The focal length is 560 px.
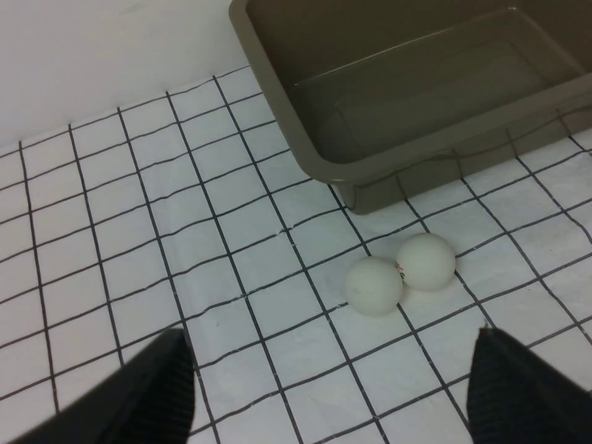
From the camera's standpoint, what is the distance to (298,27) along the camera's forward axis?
1.621ft

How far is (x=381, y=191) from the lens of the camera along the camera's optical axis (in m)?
0.399

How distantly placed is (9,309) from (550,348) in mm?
386

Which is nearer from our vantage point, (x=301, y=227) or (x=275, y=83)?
(x=275, y=83)

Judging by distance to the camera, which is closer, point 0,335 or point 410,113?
point 0,335

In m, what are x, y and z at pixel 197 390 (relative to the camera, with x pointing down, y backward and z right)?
(0.111, -0.369, -0.065)

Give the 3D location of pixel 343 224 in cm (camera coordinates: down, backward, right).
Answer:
(0.2, -42.8, 3.7)

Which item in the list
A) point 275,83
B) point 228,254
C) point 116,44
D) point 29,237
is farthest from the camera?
point 116,44

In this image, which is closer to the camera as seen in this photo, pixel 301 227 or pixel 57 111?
pixel 301 227

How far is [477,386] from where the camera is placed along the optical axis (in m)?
0.110

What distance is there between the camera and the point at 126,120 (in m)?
0.533

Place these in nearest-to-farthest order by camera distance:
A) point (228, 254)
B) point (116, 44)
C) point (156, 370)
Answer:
1. point (156, 370)
2. point (228, 254)
3. point (116, 44)

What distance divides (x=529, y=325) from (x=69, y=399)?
1.012 ft

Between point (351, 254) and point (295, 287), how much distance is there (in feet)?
0.157

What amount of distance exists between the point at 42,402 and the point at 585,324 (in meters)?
0.362

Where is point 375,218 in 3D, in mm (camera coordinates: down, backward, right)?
(-3, -427, 61)

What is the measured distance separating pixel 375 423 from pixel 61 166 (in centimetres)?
35.5

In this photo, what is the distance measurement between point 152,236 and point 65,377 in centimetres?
12.1

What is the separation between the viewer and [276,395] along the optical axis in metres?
0.358

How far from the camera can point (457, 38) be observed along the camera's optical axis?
0.532 metres

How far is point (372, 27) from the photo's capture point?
1.698 feet

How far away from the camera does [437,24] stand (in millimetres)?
536

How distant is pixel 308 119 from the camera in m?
0.499
